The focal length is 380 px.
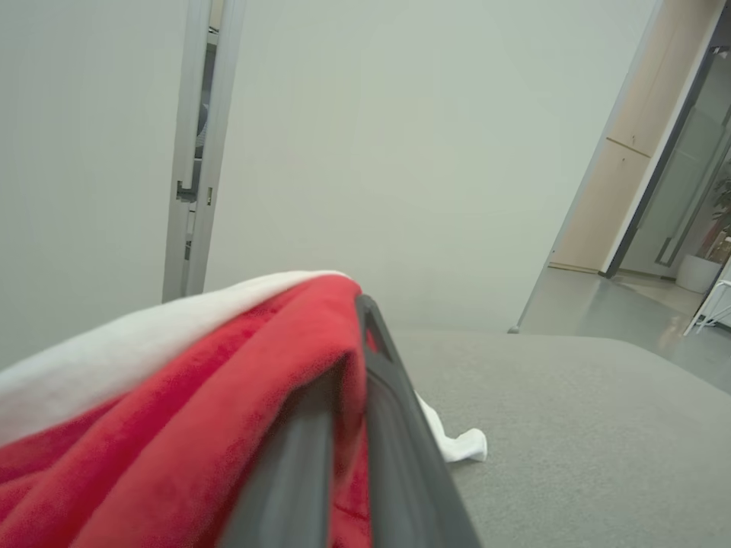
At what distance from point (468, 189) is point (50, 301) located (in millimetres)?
939

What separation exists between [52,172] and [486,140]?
894mm

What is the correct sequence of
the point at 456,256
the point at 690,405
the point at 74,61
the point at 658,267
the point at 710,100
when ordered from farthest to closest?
1. the point at 658,267
2. the point at 710,100
3. the point at 456,256
4. the point at 690,405
5. the point at 74,61

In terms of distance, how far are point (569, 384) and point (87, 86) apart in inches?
36.37

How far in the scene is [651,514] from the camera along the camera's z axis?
16.21 inches

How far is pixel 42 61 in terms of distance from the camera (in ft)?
1.692

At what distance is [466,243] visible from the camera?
39.93 inches

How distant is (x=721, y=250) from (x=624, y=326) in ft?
8.083

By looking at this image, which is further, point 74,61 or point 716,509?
point 74,61

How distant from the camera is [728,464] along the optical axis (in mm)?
550

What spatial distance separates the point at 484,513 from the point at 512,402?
21.2 cm

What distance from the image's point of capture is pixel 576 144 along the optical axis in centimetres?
103.4

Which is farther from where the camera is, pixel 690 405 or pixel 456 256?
pixel 456 256

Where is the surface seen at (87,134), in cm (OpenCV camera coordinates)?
(-46.5, -23.5, 57.8)

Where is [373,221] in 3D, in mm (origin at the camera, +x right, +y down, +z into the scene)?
(17, -122, 870)

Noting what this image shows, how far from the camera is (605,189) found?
3.457 metres

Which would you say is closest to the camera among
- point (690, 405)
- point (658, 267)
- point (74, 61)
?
point (74, 61)

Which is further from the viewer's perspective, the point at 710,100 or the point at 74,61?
the point at 710,100

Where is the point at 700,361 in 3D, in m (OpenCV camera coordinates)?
(1.955, 0.514, 2.269)

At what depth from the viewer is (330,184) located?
791 mm

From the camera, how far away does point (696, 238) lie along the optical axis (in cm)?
416.4

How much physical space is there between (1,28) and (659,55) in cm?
410.9

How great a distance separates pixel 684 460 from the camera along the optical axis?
52.9cm
